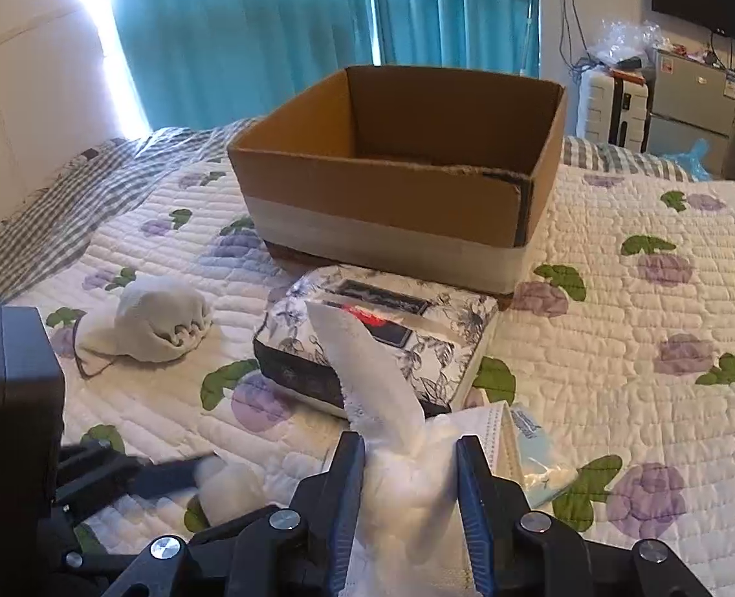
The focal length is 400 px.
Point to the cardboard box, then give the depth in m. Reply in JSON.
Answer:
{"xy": [398, 218], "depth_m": 0.242}

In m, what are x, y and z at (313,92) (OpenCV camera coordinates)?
(-0.054, -0.193, 0.335)

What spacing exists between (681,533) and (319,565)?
0.176 metres

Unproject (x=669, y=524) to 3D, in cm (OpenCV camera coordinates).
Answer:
(14.2, 10.5, 12.6)

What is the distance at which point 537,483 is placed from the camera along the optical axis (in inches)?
6.20

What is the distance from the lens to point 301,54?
152.1 centimetres

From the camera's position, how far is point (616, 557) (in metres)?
0.055

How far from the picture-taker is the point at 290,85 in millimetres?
1529

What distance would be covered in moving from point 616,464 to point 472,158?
317 millimetres

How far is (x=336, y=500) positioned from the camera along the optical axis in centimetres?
7.9

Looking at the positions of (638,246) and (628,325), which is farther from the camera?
(638,246)

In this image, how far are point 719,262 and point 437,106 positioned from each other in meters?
0.293

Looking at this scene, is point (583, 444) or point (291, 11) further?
point (291, 11)

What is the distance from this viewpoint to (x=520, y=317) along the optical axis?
0.264 m

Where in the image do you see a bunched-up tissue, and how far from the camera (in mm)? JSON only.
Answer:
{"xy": [394, 425], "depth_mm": 120}

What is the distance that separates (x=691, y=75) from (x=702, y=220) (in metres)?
1.511

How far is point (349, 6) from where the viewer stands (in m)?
1.680

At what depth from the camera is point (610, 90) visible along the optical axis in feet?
4.070

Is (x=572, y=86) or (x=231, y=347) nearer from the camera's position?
(x=231, y=347)
